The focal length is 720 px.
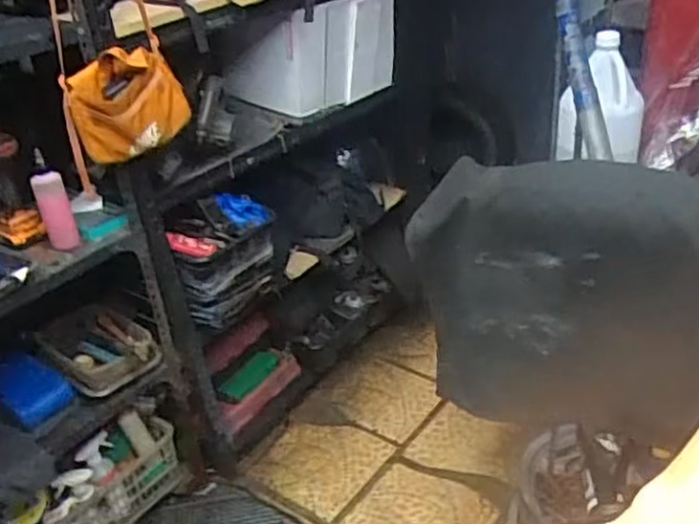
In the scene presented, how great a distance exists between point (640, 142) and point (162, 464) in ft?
4.142

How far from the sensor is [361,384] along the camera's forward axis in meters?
2.099

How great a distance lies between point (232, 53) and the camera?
1529mm

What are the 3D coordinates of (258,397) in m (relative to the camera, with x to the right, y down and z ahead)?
(-0.236, 0.351, 1.861)

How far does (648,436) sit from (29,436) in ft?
3.876

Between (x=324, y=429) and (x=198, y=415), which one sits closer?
(x=198, y=415)

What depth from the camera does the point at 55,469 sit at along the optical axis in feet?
4.801

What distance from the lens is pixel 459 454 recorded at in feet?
6.070

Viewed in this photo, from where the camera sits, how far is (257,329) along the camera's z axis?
1.952 metres

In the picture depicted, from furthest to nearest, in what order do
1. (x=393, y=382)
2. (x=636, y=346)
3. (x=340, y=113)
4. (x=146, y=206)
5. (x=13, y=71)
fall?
1. (x=393, y=382)
2. (x=340, y=113)
3. (x=146, y=206)
4. (x=13, y=71)
5. (x=636, y=346)

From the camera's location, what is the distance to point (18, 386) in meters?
1.528

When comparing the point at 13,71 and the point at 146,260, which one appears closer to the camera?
the point at 13,71

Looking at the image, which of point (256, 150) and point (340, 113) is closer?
point (256, 150)

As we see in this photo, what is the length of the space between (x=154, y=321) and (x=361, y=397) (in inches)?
27.54

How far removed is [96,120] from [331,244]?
2.714 ft

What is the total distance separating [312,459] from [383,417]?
243 mm

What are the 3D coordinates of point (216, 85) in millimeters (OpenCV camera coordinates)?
(-307, -407, 1654)

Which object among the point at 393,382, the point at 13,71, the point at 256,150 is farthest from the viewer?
the point at 393,382

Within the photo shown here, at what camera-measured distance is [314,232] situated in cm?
191.0

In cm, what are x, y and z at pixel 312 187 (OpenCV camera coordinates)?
(-9.7, -19.2, 186.1)

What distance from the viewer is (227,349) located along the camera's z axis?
189.2 cm

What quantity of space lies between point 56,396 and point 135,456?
23.3cm

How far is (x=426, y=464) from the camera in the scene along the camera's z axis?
1.835 metres
